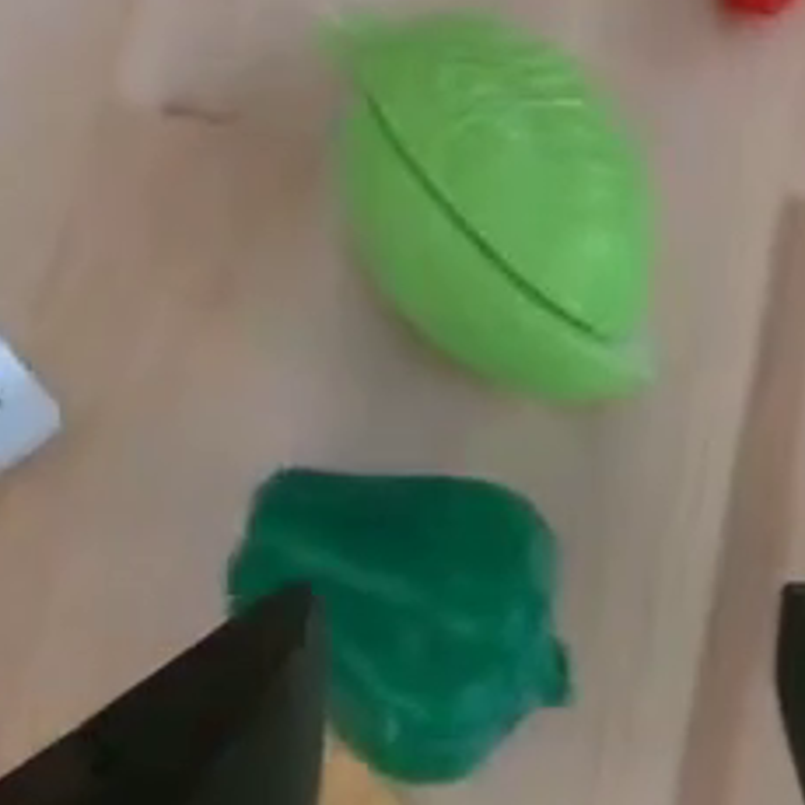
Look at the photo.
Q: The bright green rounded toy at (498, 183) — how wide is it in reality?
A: about 4.7 cm
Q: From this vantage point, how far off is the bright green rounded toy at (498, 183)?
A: about 17.1 cm
